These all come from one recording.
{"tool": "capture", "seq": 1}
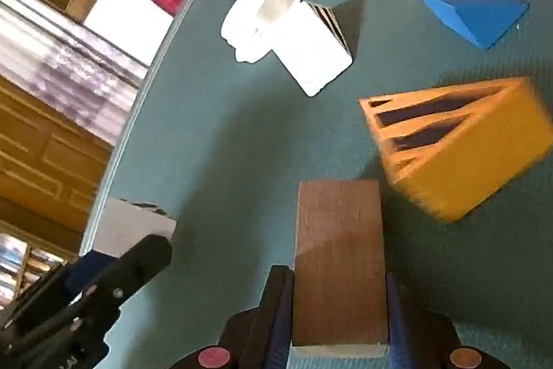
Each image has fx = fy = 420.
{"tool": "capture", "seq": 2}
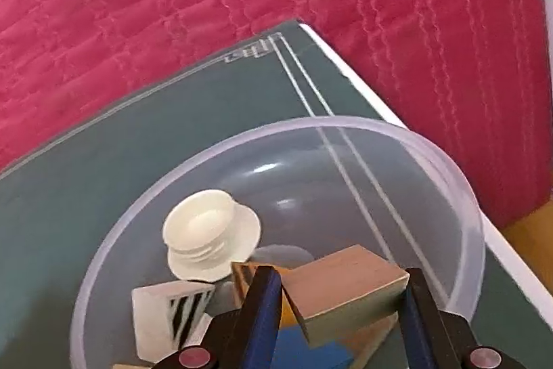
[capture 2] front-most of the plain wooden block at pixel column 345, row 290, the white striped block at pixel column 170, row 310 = plain wooden block
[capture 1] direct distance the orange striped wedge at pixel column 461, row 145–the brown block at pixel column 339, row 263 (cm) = 5
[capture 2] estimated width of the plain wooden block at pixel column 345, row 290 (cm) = 3
